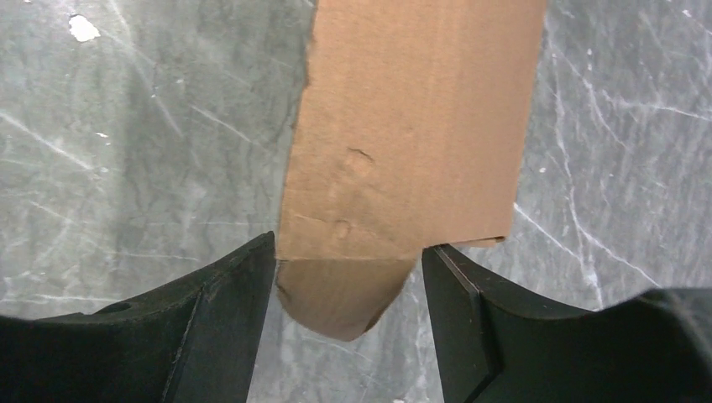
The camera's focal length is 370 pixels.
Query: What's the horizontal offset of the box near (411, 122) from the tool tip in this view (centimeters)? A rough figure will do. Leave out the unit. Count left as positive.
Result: -2
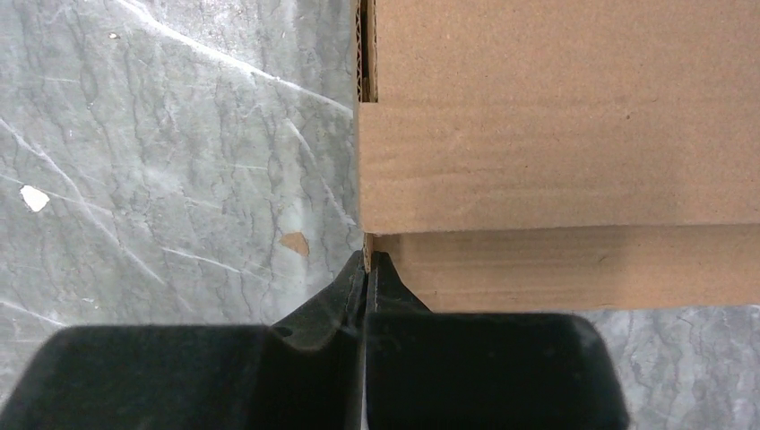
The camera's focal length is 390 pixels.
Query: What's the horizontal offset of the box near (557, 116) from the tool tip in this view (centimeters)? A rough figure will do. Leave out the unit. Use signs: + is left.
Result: -5
